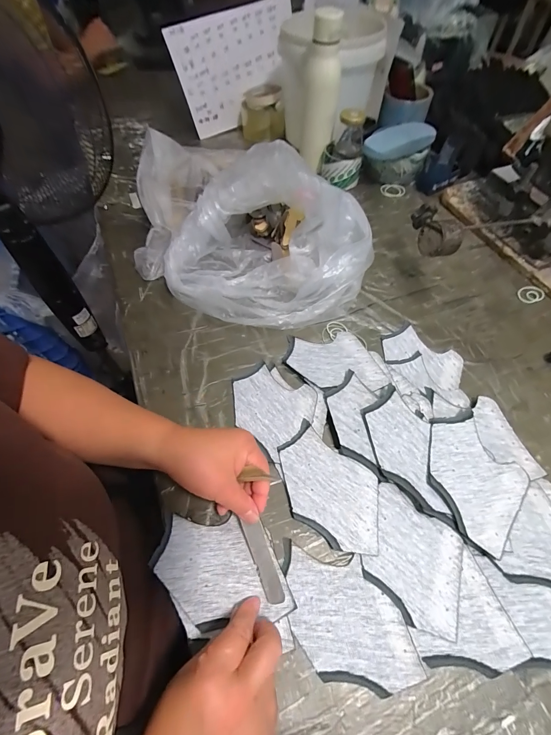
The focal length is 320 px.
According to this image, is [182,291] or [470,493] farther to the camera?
[182,291]

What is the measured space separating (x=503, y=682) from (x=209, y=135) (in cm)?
106.1

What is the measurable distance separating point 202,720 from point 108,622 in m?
0.092

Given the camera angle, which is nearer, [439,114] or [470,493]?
[470,493]

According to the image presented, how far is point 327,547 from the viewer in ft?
1.080

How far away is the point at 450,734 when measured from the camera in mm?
259

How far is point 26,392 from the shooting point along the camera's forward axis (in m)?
0.302

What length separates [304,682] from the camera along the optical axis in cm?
27.7

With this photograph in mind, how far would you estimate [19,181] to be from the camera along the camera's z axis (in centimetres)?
93.7

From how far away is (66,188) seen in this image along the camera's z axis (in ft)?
3.246

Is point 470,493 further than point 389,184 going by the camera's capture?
No

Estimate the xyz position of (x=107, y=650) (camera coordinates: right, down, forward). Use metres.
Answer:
(-0.112, 0.187, 0.213)

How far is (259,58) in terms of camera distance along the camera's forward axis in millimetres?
768

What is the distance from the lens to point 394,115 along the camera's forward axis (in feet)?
2.247

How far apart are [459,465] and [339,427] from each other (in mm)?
135

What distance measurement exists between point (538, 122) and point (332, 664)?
2.667 feet

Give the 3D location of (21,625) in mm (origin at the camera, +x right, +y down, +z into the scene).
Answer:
(-143, 145, 182)

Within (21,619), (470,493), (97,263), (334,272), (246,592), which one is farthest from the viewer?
(97,263)

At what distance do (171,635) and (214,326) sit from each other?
1.194 feet

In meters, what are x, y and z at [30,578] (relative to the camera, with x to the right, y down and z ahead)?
(-0.147, 0.126, 0.193)

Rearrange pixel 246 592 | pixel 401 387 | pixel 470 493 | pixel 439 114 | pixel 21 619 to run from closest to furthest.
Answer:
pixel 21 619 → pixel 246 592 → pixel 470 493 → pixel 401 387 → pixel 439 114

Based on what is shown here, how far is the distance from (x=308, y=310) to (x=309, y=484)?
23.9 cm

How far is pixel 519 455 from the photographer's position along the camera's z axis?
37.7cm
